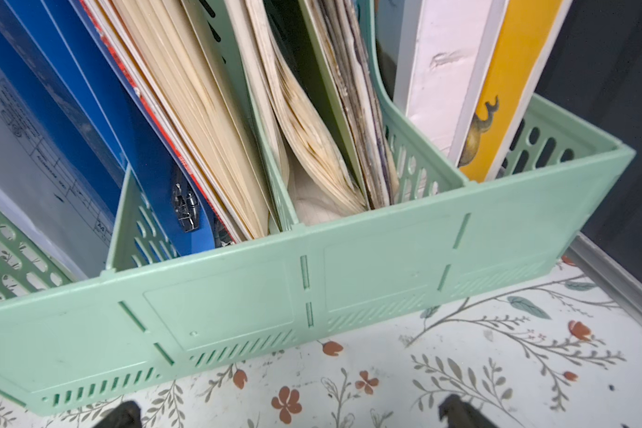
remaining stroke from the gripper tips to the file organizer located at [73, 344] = 50 mm.
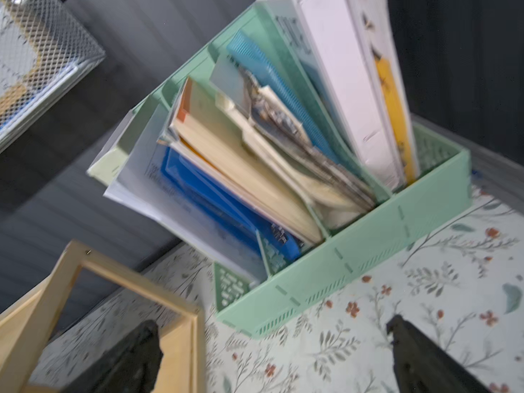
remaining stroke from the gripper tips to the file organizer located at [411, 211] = 187 mm.
